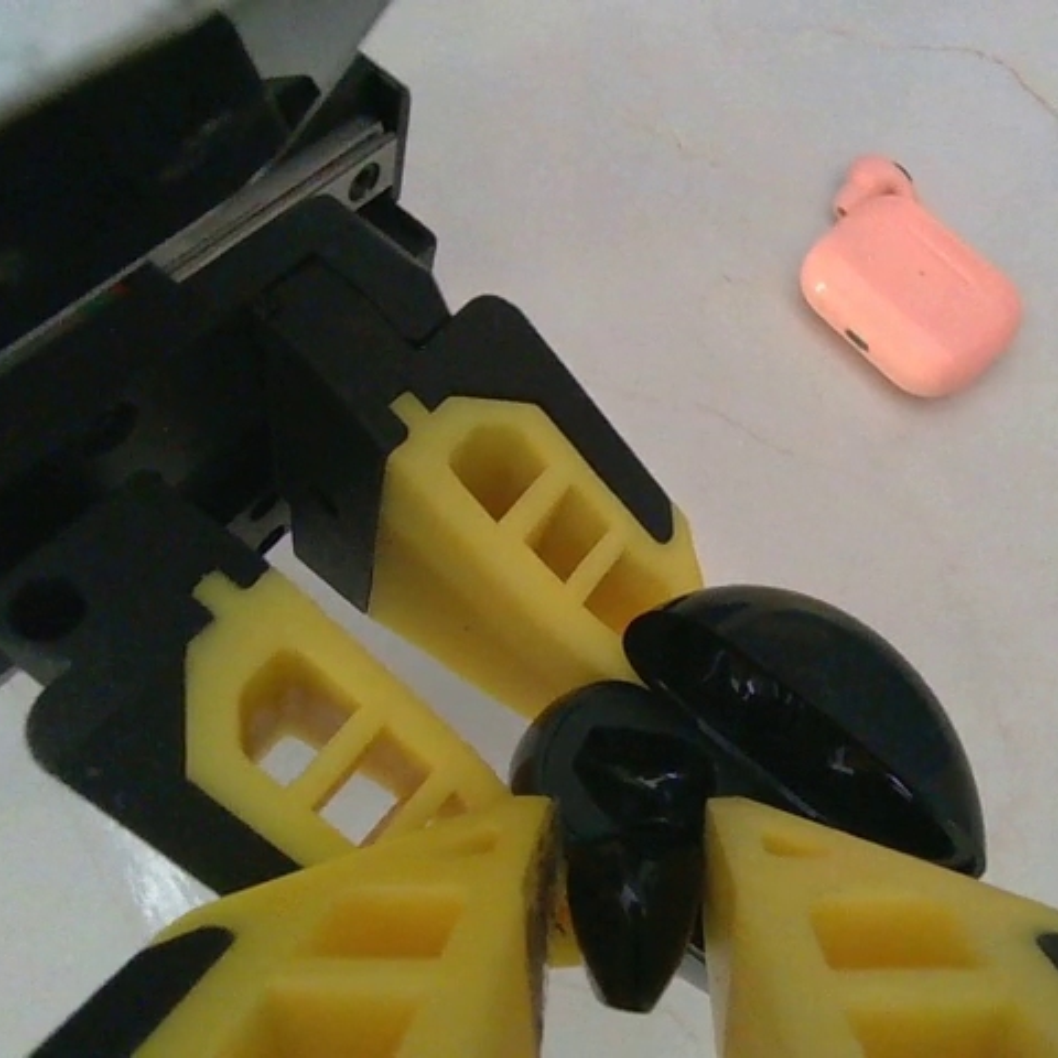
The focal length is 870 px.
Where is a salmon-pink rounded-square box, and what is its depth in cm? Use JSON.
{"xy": [909, 305], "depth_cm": 23.8}
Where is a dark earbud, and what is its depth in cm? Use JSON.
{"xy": [640, 860], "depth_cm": 8.4}
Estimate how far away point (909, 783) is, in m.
0.091
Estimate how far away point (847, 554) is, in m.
0.235
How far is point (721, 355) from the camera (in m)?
0.253
